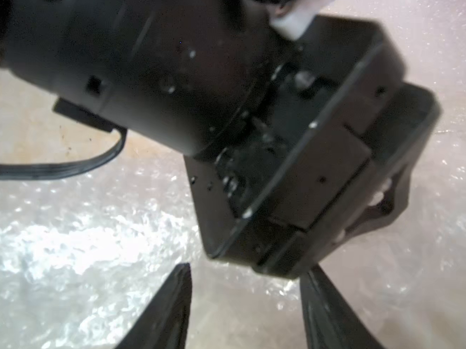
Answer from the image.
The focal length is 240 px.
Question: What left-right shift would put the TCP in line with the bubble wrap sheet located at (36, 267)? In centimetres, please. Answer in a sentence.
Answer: The side offset from the fingertips to the bubble wrap sheet located at (36, 267) works out to 15.8 centimetres left.

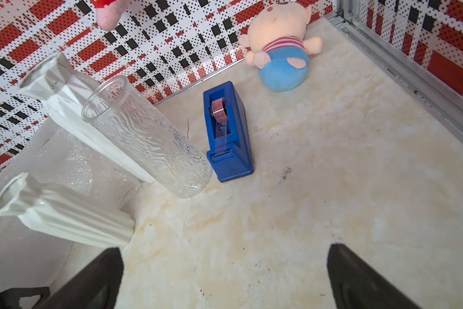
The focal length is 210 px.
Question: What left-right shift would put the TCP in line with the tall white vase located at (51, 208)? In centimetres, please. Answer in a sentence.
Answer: The side offset from the fingertips to the tall white vase located at (51, 208) works out to 22.8 centimetres left.

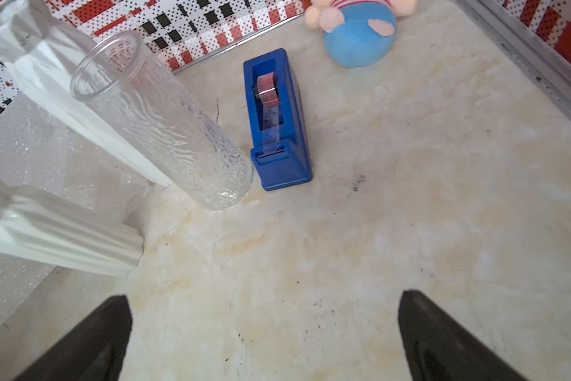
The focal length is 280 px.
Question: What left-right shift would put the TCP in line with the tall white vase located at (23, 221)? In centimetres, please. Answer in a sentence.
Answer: The side offset from the fingertips to the tall white vase located at (23, 221) works out to 21.8 centimetres left.

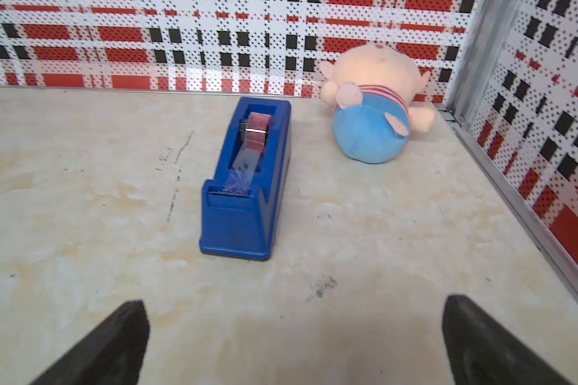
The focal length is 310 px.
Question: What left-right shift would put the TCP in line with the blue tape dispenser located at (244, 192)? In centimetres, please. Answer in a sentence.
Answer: The side offset from the fingertips to the blue tape dispenser located at (244, 192) works out to 3.7 centimetres left.

